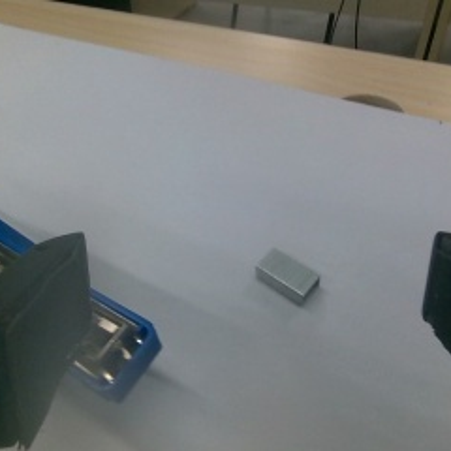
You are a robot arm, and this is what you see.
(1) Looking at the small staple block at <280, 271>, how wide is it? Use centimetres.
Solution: Around 1.4 centimetres.
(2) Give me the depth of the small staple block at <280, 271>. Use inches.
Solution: Around 6.7 inches.
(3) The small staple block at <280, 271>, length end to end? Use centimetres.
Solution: Around 2.4 centimetres.
